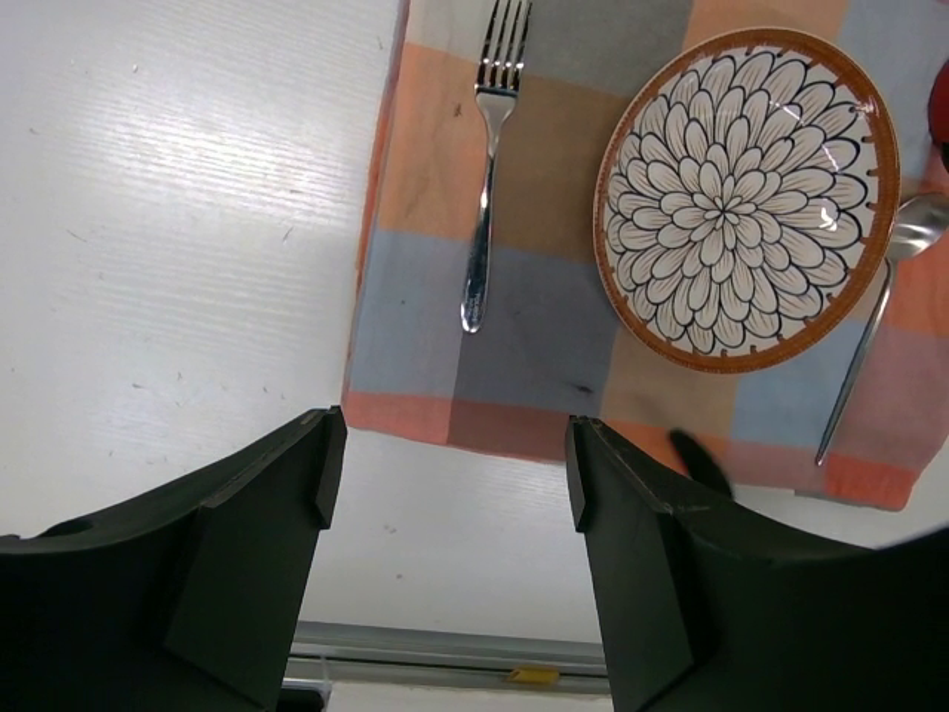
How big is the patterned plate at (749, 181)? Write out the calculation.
Actual size: about 20.2 cm
Opposite edges: (699, 368), (791, 31)
Size in the image = sqrt((791 - 699)^2 + (368 - 31)^2) = 349 px
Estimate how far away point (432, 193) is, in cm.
34.8
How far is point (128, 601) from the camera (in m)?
0.064
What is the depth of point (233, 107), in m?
0.324
